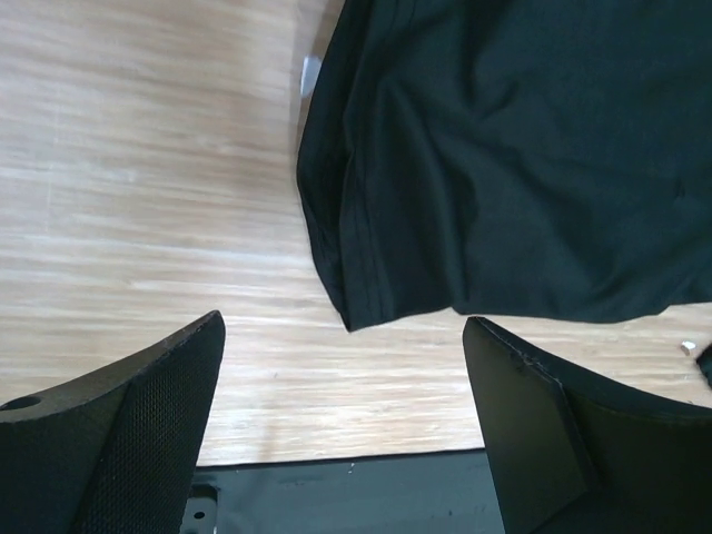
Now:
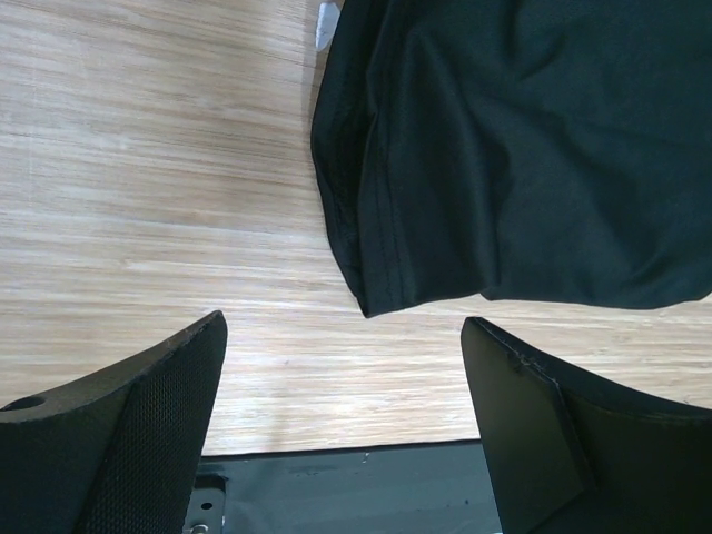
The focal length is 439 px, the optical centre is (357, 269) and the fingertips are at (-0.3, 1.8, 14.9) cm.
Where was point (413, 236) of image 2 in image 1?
[390, 257]
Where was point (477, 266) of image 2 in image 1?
[447, 284]
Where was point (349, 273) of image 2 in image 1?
[333, 290]
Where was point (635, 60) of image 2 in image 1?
[581, 103]
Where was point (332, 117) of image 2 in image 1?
[315, 153]
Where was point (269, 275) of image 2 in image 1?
[260, 293]
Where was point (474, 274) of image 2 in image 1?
[445, 291]
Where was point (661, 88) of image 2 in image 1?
[606, 126]
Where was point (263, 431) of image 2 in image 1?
[253, 441]
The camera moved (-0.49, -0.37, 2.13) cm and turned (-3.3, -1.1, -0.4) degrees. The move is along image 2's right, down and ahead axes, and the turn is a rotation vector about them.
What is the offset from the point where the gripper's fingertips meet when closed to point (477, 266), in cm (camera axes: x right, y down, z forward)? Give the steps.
Same point in image 1: (447, 284)
Lens distortion: small
With the camera's turn undone = (447, 284) rotated by (3.3, 1.1, 0.4) degrees = (456, 259)
Disparity in x = 456 - 477 = -21 px
Pixels from centre = 456 - 357 = 99 px
Depth = (focal length * move right - pixels from centre * move ahead) / disparity = (439 * (-0.49) - 99 * 2.13) / (-21) = (-215.11 - 210.87) / (-21) = -425.98 / (-21) = 20.3 cm
Right of the camera = (x - centre x) * depth / focal length = (477 - 357) * 20.3 / 439 = 5.5 cm
Down from the camera = (y - centre y) * depth / focal length = (266 - 269) * 20.3 / 439 = -0.1 cm
Offset = (right, down, depth) - fingertips = (5.5, -0.1, 20.3) - (-0.3, 1.8, 14.9) = (5.8, -1.9, 5.4) cm
Between the fingers? no
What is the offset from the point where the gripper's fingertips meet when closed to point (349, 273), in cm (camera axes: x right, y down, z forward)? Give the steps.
Same point in image 1: (333, 290)
Lens distortion: small
With the camera's turn undone = (333, 290) rotated by (3.3, 1.1, 0.4) degrees = (341, 265)
Disparity in x = 341 - 349 = -8 px, too small to triangulate
Estimated depth: about 20.7 cm
Right of the camera = (x - centre x) * depth / focal length = (349 - 357) * 20.7 / 439 = -0.4 cm
Down from the camera = (y - centre y) * depth / focal length = (273 - 269) * 20.7 / 439 = 0.2 cm
Offset = (right, down, depth) - fingertips = (-0.4, 0.2, 20.7) - (-0.3, 1.8, 14.9) = (-0.1, -1.6, 5.8) cm
Between the fingers? no
